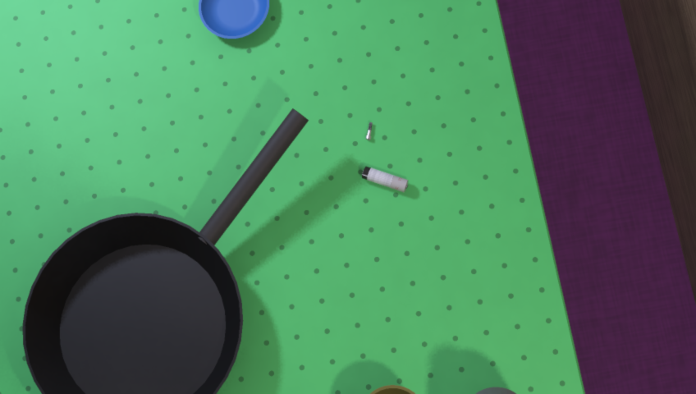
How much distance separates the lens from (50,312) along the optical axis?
1324 mm

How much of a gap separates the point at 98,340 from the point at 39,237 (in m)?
0.139

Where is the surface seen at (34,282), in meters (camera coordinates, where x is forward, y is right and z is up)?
(1.306, -0.339, -0.093)

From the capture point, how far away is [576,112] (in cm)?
200.9

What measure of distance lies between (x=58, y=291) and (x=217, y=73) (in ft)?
0.996

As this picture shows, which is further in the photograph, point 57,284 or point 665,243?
point 665,243

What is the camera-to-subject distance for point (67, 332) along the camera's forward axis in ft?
4.369

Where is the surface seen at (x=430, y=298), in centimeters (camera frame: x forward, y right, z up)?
(130.2, 8.9, -10.9)

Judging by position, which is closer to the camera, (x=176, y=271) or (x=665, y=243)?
(x=176, y=271)

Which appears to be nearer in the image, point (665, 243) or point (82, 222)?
point (82, 222)

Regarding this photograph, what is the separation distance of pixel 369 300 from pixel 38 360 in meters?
0.361

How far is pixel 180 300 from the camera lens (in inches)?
52.22

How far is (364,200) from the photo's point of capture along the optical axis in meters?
1.335

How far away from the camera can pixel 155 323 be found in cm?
132.3

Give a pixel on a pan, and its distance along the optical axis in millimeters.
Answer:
(144, 300), 1331 millimeters

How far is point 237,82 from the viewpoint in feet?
4.538

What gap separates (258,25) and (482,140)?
0.939 feet

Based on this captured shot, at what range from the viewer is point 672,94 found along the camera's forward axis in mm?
1784
